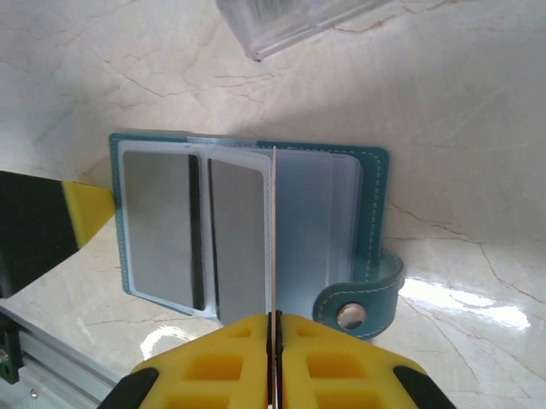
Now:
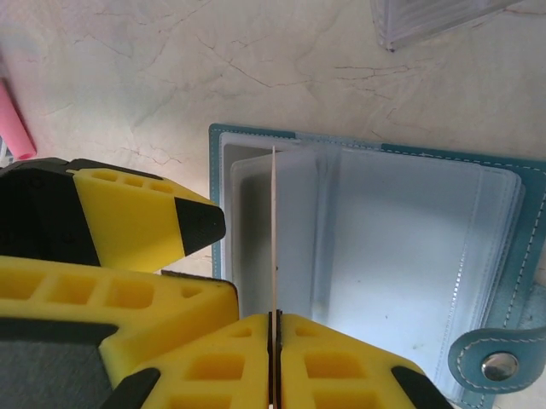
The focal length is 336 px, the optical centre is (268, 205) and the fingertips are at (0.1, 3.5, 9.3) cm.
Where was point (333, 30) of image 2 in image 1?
[211, 44]
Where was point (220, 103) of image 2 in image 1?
[119, 114]
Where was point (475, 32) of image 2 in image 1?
[317, 46]
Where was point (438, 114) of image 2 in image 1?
[297, 113]
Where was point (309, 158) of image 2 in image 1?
[196, 158]
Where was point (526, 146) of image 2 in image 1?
[363, 135]
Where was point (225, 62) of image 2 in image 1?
[121, 75]
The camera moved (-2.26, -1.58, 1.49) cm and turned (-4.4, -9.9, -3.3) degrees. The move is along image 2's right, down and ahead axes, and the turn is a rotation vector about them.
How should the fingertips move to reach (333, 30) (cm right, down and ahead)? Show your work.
Same point in image 1: (211, 44)
Lens distortion: small
Without the rotation = (211, 44) rotated by (4.4, 9.9, 3.3) degrees = (279, 12)
Shift in x = 279 − 333 = -54 px
Pixels from centre = 279 − 268 = 11 px
Depth = (focal length × move right − pixels from centre × move ahead) ÷ shift = (336 × (-2.26) − 11 × 1.49) ÷ (-54) = (-759.36 − 16.39) ÷ (-54) = -775.75 ÷ (-54) = 14.4 cm
Right of the camera = (x − centre x) × depth ÷ focal length = (333 − 268) × 14.4 ÷ 336 = 2.8 cm
Down from the camera = (y − centre y) × depth ÷ focal length = (30 − 205) × 14.4 ÷ 336 = -7.5 cm
From the fingertips = (right, down, depth) − fingertips = (2.8, -7.5, 14.4) − (0.1, 3.5, 9.3) = (2.7, -11.0, 5.1) cm
Between the fingers? no
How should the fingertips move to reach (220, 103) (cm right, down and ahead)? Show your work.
Same point in image 1: (119, 114)
Lens distortion: small
Without the rotation = (119, 114) rotated by (4.4, 9.9, 3.3) degrees = (187, 85)
Shift in x = 187 − 220 = -33 px
Pixels from centre = 187 − 268 = -81 px
Depth = (focal length × move right − pixels from centre × move ahead) ÷ shift = (336 × (-2.26) − (-81) × 1.49) ÷ (-33) = (-759.36 − (-120.69)) ÷ (-33) = -638.67 ÷ (-33) = 19.4 cm
Right of the camera = (x − centre x) × depth ÷ focal length = (220 − 268) × 19.4 ÷ 336 = -2.8 cm
Down from the camera = (y − centre y) × depth ÷ focal length = (103 − 205) × 19.4 ÷ 336 = -5.9 cm
From the fingertips = (right, down, depth) − fingertips = (-2.8, -5.9, 19.4) − (0.1, 3.5, 9.3) = (-2.9, -9.4, 10.1) cm
Between the fingers? no
